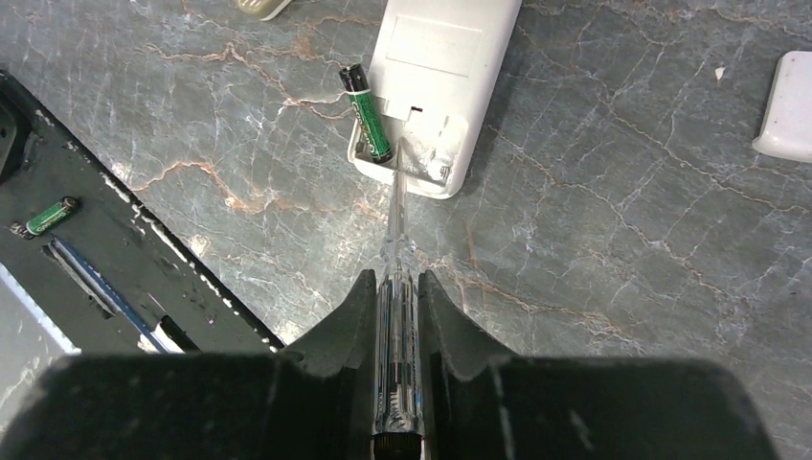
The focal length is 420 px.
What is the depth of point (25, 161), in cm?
28.3
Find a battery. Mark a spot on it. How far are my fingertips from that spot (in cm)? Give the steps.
Where the fingertips would meet: at (399, 278), depth ≈ 15.0 cm
Battery: at (353, 77), depth ≈ 16.5 cm
Ahead = object depth - fingertip depth = 16.5 - 15.0 = 1.5 cm
Right of the fingertips ≈ -1.8 cm
Down from the fingertips ≈ -7.8 cm
Distance = √(ahead² + right² + down²) = √(1.5² + (-1.8)² + (-7.8)²) = 8.1 cm
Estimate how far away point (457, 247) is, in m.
0.19
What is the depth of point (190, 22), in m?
0.23
